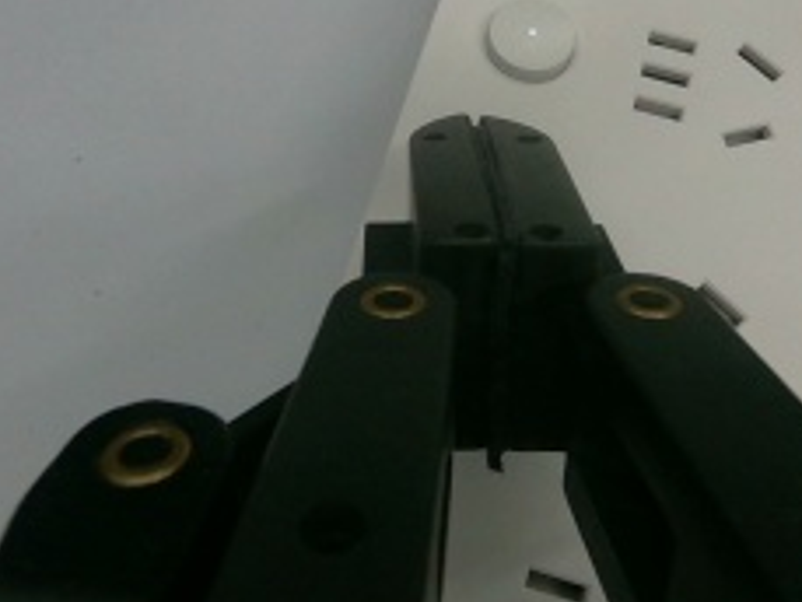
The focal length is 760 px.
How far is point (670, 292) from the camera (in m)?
0.079
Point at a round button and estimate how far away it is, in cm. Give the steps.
Pixel: (530, 29)
Opposite edges: (488, 40), (572, 40)
Apparent size = 572 − 488 = 84 px
Real size ≈ 1.4 cm
Depth = focal length × real size ÷ apparent size = 760 × 1.4 ÷ 84 = 12.7 cm
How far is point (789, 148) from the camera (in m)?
0.120
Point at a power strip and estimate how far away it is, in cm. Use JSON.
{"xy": [646, 15], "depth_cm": 12.9}
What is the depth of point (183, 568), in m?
0.052
